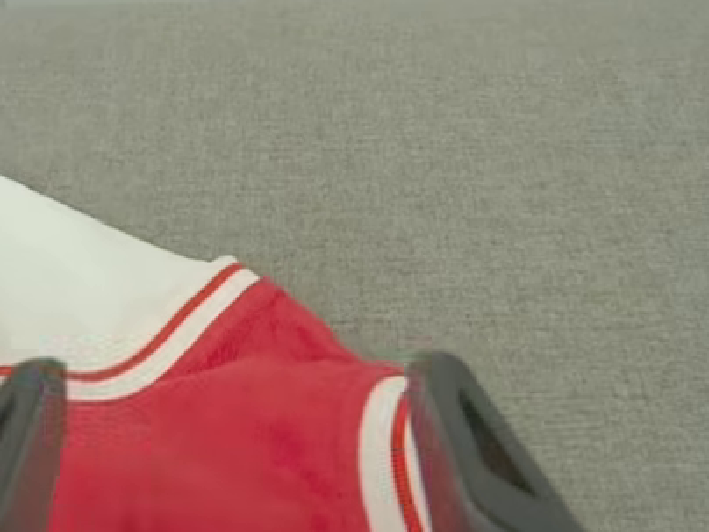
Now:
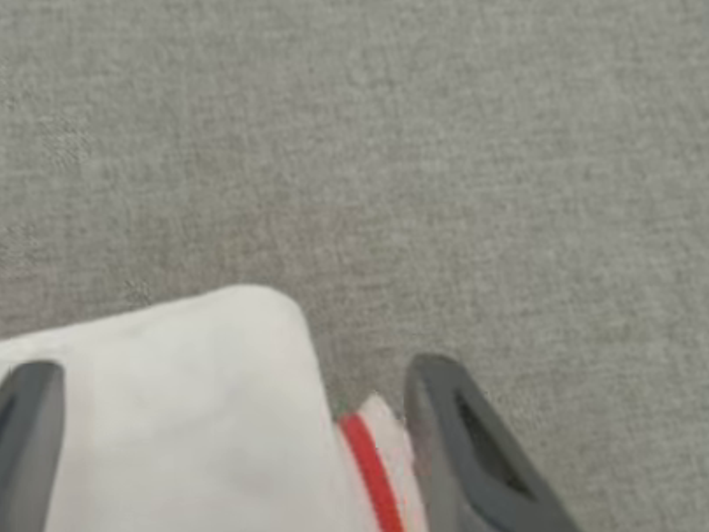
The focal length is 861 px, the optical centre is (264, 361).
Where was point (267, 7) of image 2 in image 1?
[545, 330]
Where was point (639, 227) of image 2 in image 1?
out of view
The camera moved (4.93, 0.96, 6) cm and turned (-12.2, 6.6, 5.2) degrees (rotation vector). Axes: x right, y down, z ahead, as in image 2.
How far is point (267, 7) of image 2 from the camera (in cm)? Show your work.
Match in image 1: (545, 330)
Lens distortion: small
With the camera's turn undone = (545, 330) rotated by (12.2, -6.6, -5.2) degrees = (434, 125)
Shift in x = 434 - 267 = 167 px
Pixels from centre = 434 - 264 = 170 px
Depth = (focal length * move right - pixels from centre * move ahead) / shift = (861 * 4.93 - 170 * 6) / 167 = (4244.73 - 1020) / 167 = 3224.73 / 167 = 19.3 cm
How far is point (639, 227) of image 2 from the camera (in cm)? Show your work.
Match in image 1: out of view, so can't triangulate
Depth by eye ≈ 18.0 cm
